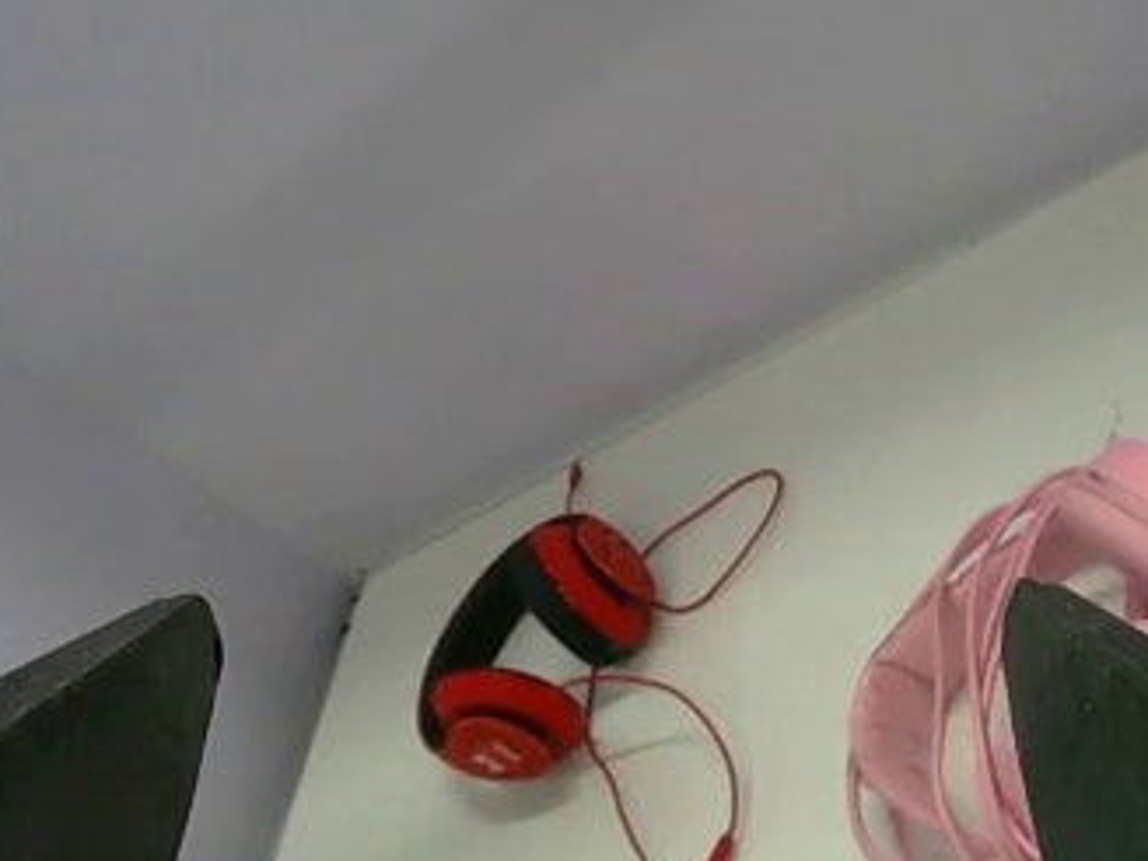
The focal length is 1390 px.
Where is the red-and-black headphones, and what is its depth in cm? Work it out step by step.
Location: (572, 575)
Edge pixels: (461, 768), (613, 528)
Size in pixels = √((613 - 461)² + (768 - 528)²) = 284 px
Physical size ≈ 15.7 cm
Depth = focal length × physical size / size in pixels = 1390 × 15.7 / 284 = 76.8 cm
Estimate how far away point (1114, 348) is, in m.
0.677
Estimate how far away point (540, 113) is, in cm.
80.4
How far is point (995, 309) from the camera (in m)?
0.762
